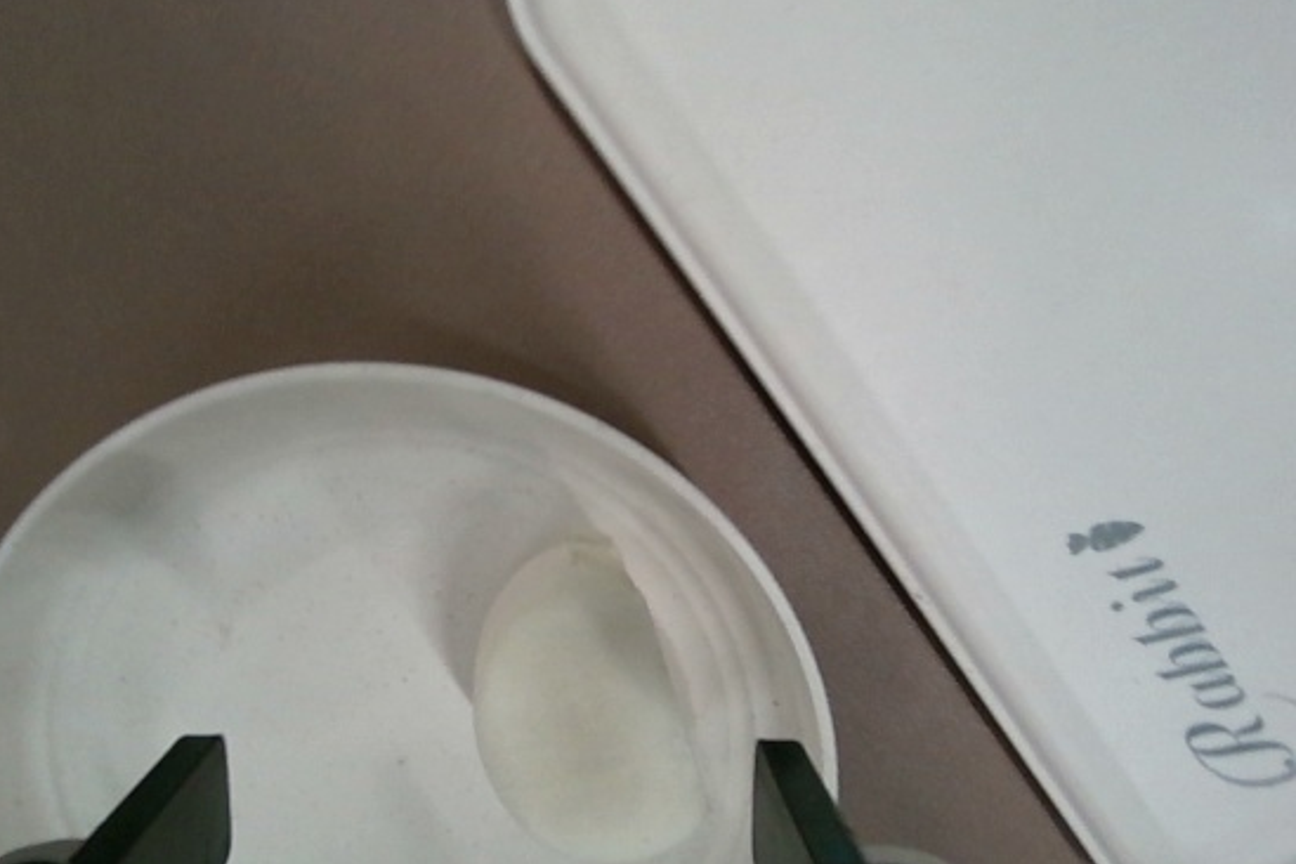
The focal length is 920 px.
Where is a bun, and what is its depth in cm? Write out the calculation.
Pixel: (588, 699)
Edges: (525, 565), (624, 863)
Apparent size = √((624 − 525)² + (863 − 565)²) = 314 px
Actual size ≈ 6.4 cm
Depth = focal length × actual size / apparent size = 920 × 6.4 / 314 = 18.8 cm
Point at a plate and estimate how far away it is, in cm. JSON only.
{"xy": [69, 558], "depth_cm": 20.0}
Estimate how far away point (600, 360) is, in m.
0.21
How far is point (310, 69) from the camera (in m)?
0.19
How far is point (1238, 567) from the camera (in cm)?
21.2
